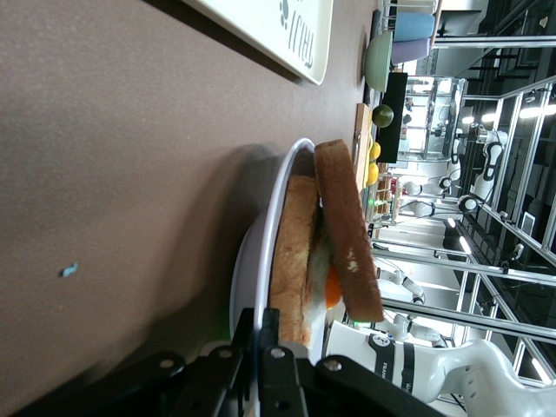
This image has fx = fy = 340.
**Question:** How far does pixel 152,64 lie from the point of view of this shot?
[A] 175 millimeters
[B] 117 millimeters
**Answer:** [B] 117 millimeters

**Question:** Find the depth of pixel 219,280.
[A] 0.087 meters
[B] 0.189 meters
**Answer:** [B] 0.189 meters

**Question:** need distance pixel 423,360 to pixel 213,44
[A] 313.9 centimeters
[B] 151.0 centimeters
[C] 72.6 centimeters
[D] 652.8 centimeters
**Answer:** [C] 72.6 centimeters

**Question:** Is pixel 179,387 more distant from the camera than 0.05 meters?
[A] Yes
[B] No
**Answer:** [A] Yes

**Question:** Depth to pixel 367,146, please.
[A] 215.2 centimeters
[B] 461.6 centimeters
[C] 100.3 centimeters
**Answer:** [C] 100.3 centimeters

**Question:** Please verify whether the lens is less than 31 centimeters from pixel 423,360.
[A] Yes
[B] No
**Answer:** [B] No

